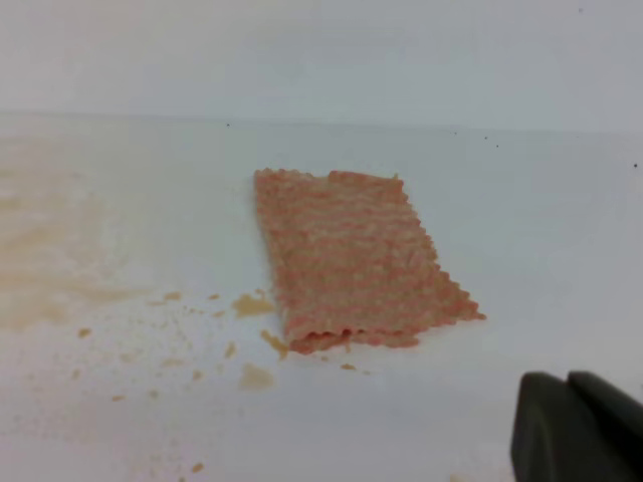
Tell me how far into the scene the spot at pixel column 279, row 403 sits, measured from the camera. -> I'd estimate 316 millimeters.
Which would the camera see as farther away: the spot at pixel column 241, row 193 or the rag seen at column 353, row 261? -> The spot at pixel column 241, row 193 sits farther back.
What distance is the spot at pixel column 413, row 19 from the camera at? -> It's 533 millimeters away.
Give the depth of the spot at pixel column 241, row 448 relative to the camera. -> 294 millimeters.
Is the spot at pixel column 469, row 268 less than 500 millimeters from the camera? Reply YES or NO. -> YES.
